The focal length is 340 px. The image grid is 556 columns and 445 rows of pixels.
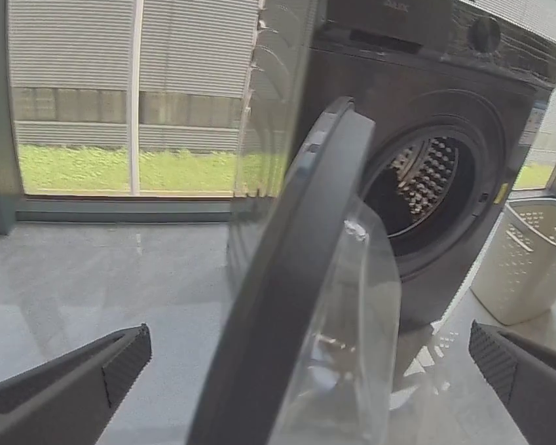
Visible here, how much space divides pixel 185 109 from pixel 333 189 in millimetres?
964

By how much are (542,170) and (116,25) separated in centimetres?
231.1

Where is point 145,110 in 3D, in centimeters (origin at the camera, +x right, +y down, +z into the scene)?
(-42.3, -34.0, 99.6)

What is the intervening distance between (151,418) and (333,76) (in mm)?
728

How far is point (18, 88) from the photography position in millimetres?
843

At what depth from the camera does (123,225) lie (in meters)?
1.127

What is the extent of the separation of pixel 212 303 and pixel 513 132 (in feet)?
2.769

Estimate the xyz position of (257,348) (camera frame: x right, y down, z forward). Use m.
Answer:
(-0.010, 0.059, 0.157)

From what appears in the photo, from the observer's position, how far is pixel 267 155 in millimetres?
560

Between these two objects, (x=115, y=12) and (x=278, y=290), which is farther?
(x=115, y=12)

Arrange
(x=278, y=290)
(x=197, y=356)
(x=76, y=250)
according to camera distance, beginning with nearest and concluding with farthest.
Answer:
(x=278, y=290)
(x=197, y=356)
(x=76, y=250)

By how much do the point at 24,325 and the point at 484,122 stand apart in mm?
1129

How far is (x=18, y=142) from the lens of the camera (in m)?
0.938

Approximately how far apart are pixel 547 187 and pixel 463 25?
2015mm

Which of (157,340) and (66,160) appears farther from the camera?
(66,160)

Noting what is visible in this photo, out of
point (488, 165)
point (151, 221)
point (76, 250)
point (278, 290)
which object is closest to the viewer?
point (278, 290)

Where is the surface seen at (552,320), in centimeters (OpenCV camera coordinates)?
(96.7, 39.5, 100.4)

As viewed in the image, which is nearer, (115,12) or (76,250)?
(115,12)

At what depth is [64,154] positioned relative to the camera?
3.304 ft

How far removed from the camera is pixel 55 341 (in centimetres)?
73.5

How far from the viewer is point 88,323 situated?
80.1cm

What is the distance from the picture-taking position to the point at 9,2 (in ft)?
2.266

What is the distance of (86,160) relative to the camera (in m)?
1.042
